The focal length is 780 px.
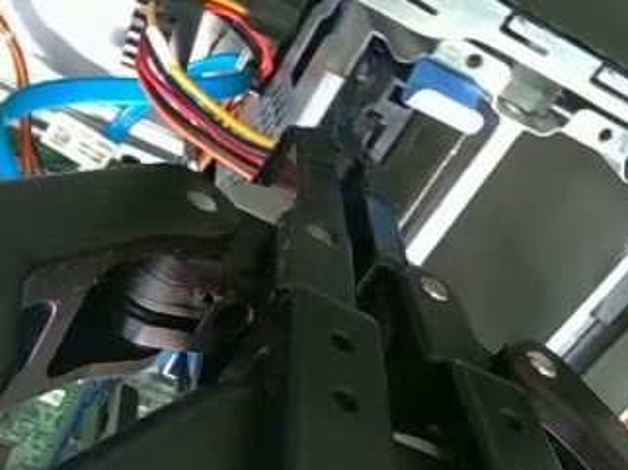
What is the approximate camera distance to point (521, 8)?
0.459 feet

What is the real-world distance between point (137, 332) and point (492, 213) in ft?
0.620

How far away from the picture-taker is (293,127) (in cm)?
15.3

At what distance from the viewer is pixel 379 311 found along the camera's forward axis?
12.8 cm

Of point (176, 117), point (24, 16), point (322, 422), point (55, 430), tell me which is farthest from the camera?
point (55, 430)

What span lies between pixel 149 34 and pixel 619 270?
11.8 centimetres

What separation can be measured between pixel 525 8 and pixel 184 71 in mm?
71

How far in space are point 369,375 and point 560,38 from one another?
0.088m

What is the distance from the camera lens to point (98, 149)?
27.1cm

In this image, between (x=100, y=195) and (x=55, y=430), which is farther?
(x=55, y=430)

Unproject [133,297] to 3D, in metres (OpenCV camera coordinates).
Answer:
(-0.026, 0.009, 0.109)

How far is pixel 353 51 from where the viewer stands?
6.69 inches

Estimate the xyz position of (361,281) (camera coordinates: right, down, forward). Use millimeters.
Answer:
(8, 8, 134)

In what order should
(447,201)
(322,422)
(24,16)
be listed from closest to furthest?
(322,422) < (447,201) < (24,16)

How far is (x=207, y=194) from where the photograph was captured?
0.116m

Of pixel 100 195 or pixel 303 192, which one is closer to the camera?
pixel 100 195

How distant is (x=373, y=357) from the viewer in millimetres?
91

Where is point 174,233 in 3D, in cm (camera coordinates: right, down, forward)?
(-1.9, 0.0, 10.3)

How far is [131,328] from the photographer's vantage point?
0.353ft

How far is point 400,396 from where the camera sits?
0.360 feet

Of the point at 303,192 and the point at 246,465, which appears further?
the point at 303,192

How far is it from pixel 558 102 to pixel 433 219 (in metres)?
0.038

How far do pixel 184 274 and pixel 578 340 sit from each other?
0.115m
